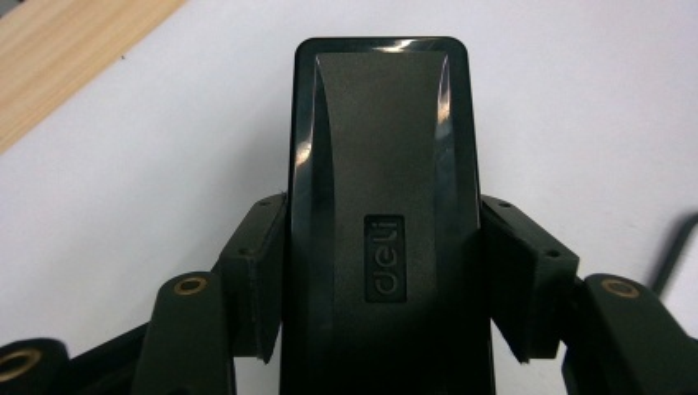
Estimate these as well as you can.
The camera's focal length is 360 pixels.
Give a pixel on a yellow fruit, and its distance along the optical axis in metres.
No yellow fruit visible.
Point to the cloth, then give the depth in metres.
Not visible.
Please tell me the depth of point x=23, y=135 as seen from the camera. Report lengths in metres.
0.172 m.
